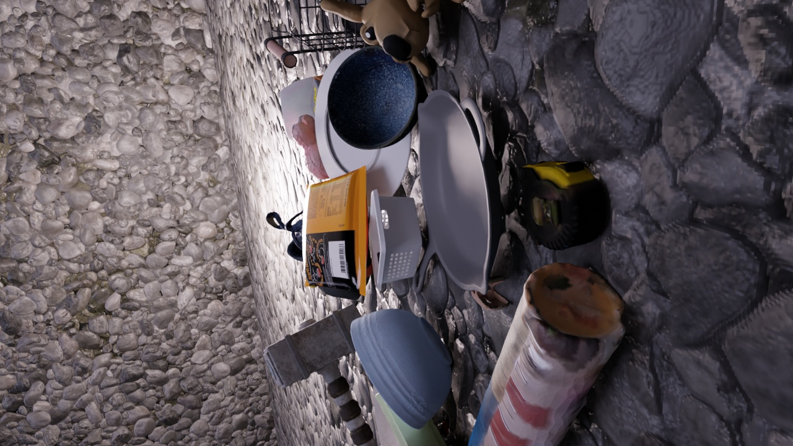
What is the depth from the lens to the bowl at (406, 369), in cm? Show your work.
Edge pixels: (363, 315), (429, 421)
Actual size across the view ≈ 15.0 cm
Size in the image = √((429 - 363)² + (421 - 315)²) = 125 px
Focal length ≈ 570 px
Distance = focal length × actual size / size in the image = 570 × 15.0 / 125 = 68.4 cm
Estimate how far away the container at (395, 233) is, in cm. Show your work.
Edge pixels: (376, 190), (390, 282)
Actual size across the view ≈ 11.4 cm
Size in the image = √((390 - 376)² + (282 - 190)²) = 93 px
Distance = focal length × actual size / size in the image = 570 × 11.4 / 93 = 69.9 cm
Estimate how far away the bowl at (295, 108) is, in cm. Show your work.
Edge pixels: (300, 79), (292, 137)
Actual size across the view ≈ 9.9 cm
Size in the image = √((300 - 292)² + (137 - 79)²) = 59 px
Distance = focal length × actual size / size in the image = 570 × 9.9 / 59 = 95.6 cm
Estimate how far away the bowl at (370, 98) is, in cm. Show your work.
Edge pixels: (375, 47), (375, 149)
Actual size across the view ≈ 11.7 cm
Size in the image = 149 - 47 = 102 px
Distance = focal length × actual size / size in the image = 570 × 11.7 / 102 = 65.4 cm
